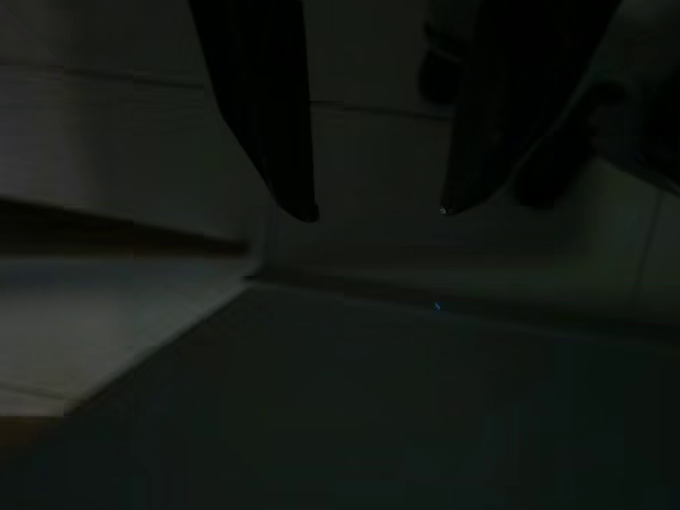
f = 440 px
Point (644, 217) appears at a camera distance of 61.8 centimetres.
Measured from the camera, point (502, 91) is 7.5 centimetres away.
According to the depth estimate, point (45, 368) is 79.8 centimetres from the camera.
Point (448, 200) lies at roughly 10.0 centimetres from the camera.
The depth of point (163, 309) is 73.3 centimetres.
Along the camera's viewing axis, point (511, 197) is 63.5 centimetres out.
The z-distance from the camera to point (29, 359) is 80.2 centimetres.
